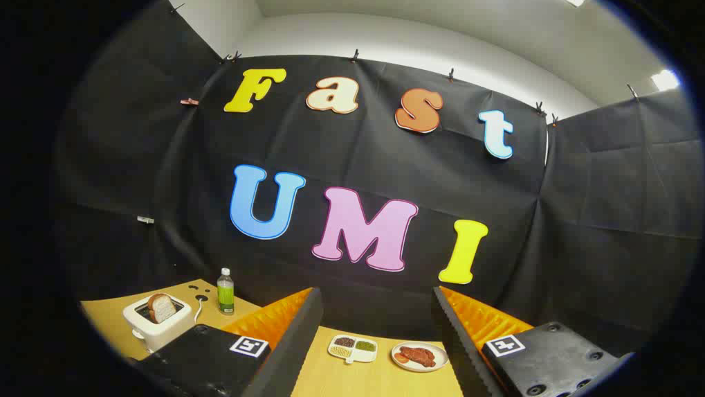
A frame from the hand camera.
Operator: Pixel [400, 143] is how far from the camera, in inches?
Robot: Roughly 34.2 in.
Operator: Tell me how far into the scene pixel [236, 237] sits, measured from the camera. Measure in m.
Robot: Its depth is about 0.864 m.
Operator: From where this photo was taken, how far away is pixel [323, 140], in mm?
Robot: Roughly 892 mm.
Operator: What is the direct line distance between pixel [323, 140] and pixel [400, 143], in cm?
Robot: That's roughly 31.0 cm.
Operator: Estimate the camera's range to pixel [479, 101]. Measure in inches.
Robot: Its depth is about 34.7 in.
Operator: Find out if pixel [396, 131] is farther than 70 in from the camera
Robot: no
